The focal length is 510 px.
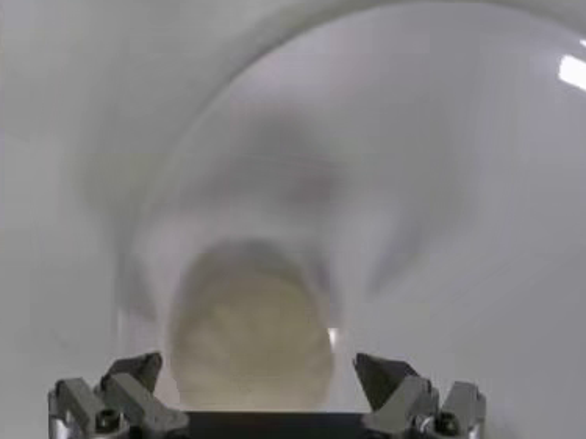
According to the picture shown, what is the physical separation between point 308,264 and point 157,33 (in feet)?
0.48

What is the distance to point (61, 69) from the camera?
260mm

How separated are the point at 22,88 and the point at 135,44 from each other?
63 millimetres

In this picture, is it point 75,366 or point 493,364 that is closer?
point 75,366

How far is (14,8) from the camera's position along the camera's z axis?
0.26 meters

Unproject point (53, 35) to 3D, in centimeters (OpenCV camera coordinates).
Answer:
(-12.6, -9.7, 26.0)

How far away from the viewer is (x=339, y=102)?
0.869ft

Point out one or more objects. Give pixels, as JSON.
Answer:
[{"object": "baozi", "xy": [250, 336]}]

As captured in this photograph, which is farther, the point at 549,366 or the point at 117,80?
the point at 549,366

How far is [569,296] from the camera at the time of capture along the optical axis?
0.29 metres

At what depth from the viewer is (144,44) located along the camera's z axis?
0.873 feet

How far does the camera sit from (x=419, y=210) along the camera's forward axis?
0.28 metres

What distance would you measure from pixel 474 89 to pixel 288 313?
149 millimetres

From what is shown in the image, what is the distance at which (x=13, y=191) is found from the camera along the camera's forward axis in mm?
255

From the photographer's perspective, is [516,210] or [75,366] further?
[516,210]

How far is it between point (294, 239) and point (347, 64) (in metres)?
0.09

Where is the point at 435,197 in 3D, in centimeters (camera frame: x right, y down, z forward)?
(7.4, -1.1, 28.1)

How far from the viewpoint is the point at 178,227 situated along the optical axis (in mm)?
250
